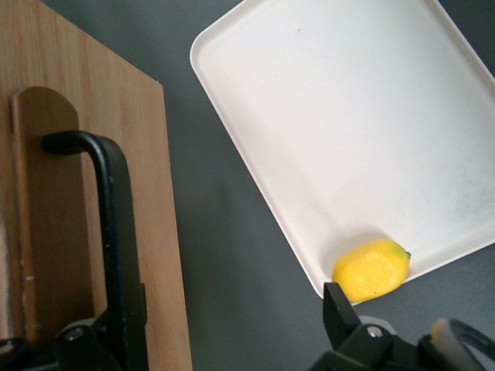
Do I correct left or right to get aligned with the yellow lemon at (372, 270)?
right

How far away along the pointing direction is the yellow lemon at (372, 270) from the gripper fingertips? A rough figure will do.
14 cm

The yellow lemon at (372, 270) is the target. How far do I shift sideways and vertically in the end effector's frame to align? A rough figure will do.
right: 13 cm and down: 5 cm

